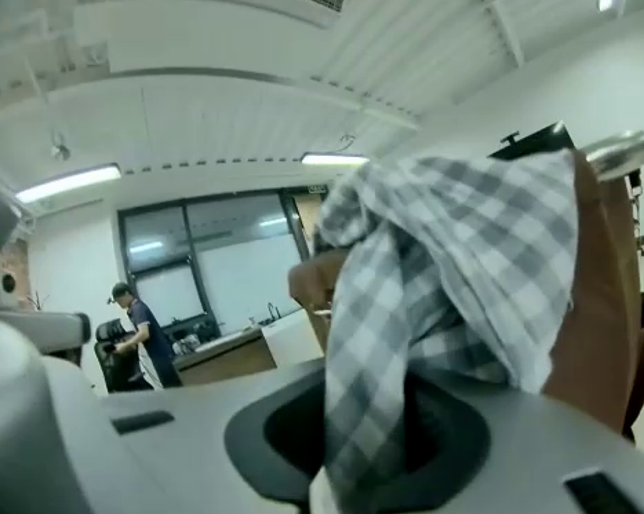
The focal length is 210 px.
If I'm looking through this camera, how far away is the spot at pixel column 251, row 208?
It's 344 cm away.
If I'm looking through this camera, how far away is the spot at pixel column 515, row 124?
It's 172 cm away.
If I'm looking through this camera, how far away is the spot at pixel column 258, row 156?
It's 301 cm away.
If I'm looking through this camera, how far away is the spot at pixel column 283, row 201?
It's 369 cm away.
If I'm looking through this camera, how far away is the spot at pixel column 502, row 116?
It's 182 cm away.
